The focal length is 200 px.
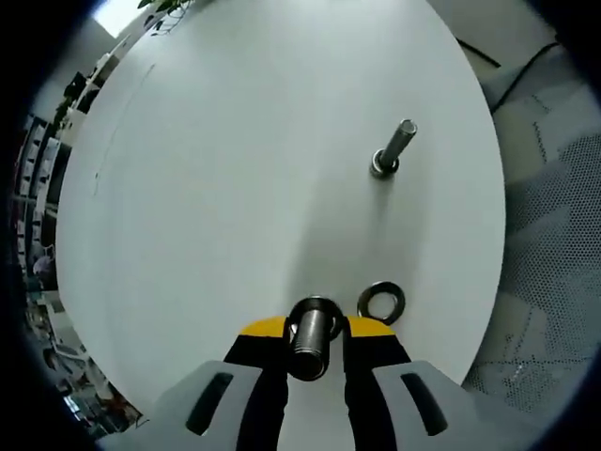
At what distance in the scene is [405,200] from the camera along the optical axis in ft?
0.465

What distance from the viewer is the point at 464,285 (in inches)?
5.17

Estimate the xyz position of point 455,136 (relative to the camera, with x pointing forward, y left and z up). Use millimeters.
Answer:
(140, -138, 90)

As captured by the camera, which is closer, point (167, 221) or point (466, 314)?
point (466, 314)

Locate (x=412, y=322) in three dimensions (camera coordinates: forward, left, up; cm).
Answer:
(13.4, -8.0, -7.5)

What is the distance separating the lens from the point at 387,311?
13.7cm

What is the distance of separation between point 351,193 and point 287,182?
0.050 m

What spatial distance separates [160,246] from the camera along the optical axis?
0.524 ft

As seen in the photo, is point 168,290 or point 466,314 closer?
point 466,314

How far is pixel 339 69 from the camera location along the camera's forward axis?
0.156 meters

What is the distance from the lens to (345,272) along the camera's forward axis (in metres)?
0.142

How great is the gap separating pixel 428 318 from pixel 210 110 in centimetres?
29.1

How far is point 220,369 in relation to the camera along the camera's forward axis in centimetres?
5.5

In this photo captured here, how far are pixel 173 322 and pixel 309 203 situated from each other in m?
0.184

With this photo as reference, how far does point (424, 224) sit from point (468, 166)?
0.079 metres

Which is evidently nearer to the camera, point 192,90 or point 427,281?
point 427,281

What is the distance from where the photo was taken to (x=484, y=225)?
132mm

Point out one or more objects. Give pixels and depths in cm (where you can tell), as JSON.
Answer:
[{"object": "cable", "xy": [521, 74]}, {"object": "white table", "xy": [216, 188], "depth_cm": 15.7}, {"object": "short threaded bolt", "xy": [312, 336], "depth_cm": 8.4}, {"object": "threaded stud", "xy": [392, 150], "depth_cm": 10.6}, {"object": "dark washer", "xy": [381, 301], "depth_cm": 13.8}]
